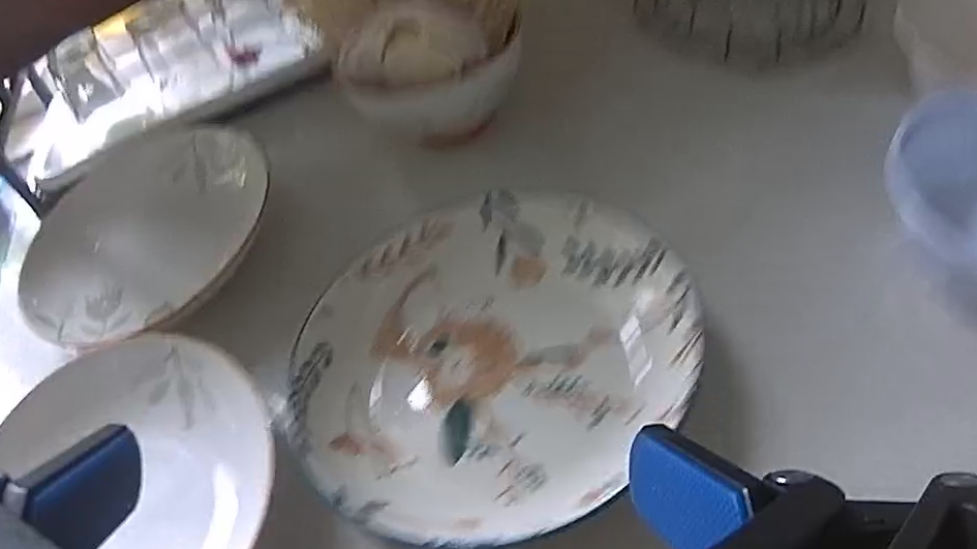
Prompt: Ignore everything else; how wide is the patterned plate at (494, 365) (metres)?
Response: 0.188 metres

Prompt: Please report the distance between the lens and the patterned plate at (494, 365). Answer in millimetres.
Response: 349 millimetres

